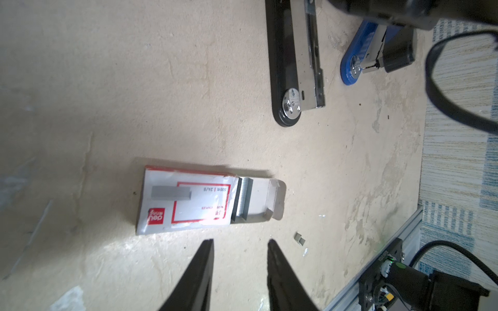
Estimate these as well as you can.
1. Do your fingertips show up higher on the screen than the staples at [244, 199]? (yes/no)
No
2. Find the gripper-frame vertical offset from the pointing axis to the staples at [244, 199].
Down by 23 mm
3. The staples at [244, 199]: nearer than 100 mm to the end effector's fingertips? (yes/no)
Yes
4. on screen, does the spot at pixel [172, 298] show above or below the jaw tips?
Below
